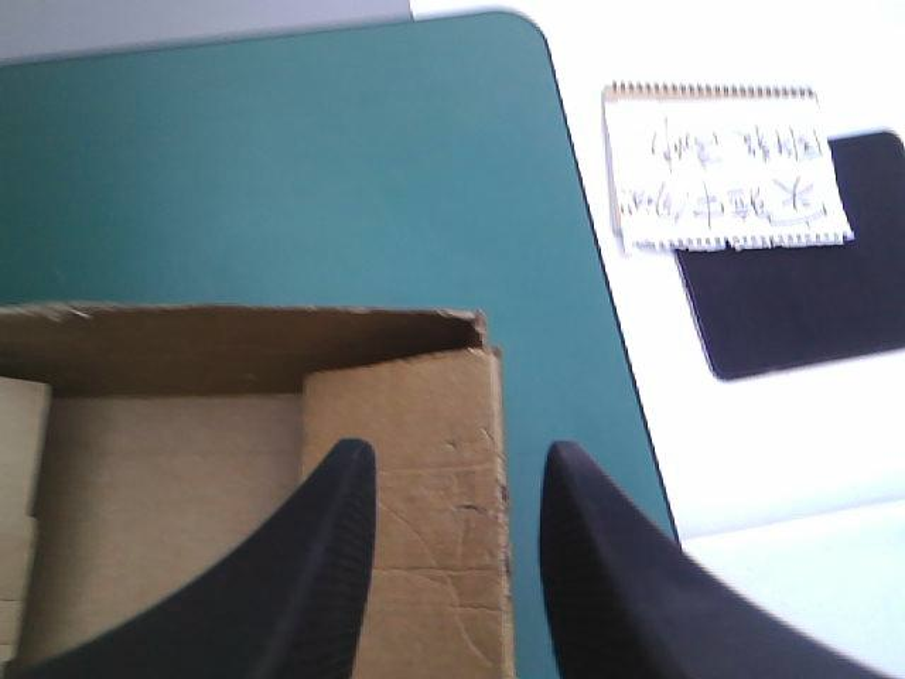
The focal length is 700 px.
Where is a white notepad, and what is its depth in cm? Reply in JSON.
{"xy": [721, 170], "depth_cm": 46.7}
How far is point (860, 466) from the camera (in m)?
0.41
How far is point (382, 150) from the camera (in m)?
0.44
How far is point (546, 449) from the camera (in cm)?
38.5
